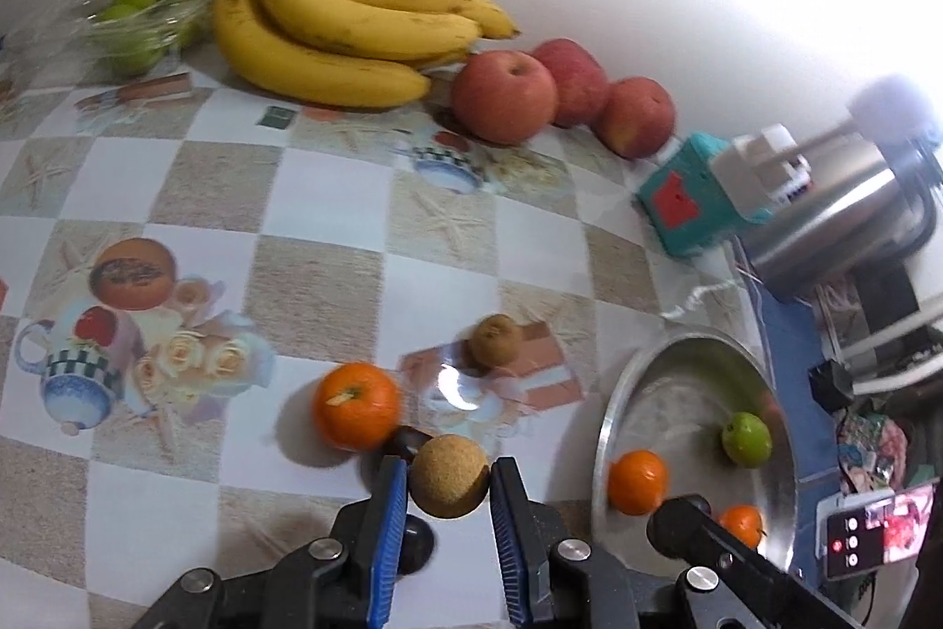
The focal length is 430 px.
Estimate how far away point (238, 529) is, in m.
0.15
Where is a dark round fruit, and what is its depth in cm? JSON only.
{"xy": [414, 545], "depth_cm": 16.1}
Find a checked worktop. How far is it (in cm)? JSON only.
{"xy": [87, 479], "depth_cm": 13.5}
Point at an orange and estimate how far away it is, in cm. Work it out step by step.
Position in the image: (355, 405)
Edges: (312, 407), (403, 407)
Size in pixels = 403 − 312 = 91 px
Physical size ≈ 3.6 cm
Depth = focal length × physical size / size in pixels = 430 × 3.6 / 91 = 17.0 cm
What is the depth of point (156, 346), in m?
0.17
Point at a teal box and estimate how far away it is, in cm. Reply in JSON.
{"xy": [679, 200], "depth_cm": 27.8}
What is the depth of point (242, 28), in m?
0.19
